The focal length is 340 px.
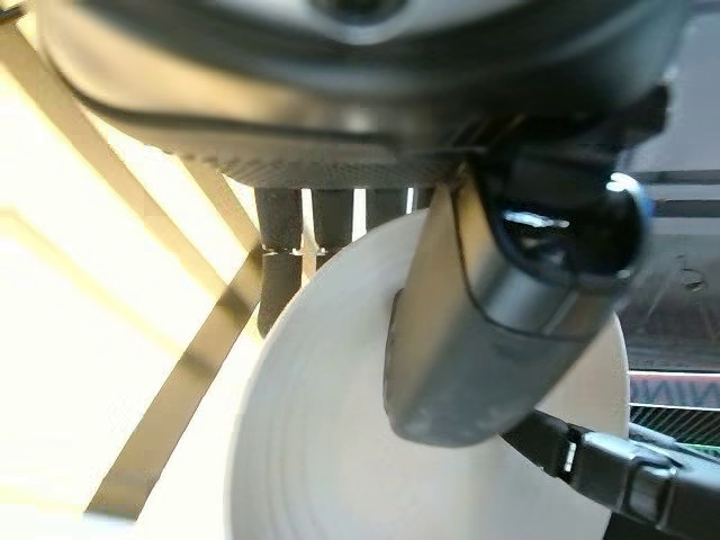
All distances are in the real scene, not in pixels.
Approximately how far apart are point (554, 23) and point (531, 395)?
0.059 metres

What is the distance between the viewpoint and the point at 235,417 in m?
0.075

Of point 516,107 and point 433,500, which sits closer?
point 516,107

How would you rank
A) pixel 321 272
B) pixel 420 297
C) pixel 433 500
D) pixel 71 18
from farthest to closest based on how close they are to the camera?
pixel 433 500
pixel 321 272
pixel 420 297
pixel 71 18

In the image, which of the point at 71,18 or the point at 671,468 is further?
the point at 671,468

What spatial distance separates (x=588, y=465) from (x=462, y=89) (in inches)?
4.02

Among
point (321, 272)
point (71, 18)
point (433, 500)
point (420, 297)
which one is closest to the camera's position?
point (71, 18)

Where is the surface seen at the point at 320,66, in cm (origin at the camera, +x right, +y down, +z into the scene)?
(-0.7, -2.7, 4.2)

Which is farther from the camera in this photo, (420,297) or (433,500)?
(433,500)

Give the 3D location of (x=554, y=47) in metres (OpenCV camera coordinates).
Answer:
(0.021, -0.028, 0.041)

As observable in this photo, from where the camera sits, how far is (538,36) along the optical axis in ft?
0.131

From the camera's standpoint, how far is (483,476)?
14.7 centimetres

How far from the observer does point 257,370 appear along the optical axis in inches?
3.07

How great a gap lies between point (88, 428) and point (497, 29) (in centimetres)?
75.7

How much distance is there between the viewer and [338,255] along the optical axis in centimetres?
9.8

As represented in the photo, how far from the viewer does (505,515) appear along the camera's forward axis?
14.9 cm

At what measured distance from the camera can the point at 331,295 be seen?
0.350 feet

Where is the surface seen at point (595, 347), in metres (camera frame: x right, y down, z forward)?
(0.077, 0.022, 0.120)

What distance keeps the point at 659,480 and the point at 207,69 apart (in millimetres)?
111

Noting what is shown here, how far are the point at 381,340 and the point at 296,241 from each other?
0.047 metres

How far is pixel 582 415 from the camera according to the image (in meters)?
0.154

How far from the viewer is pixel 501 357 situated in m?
0.059

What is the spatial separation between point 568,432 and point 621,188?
0.087 metres
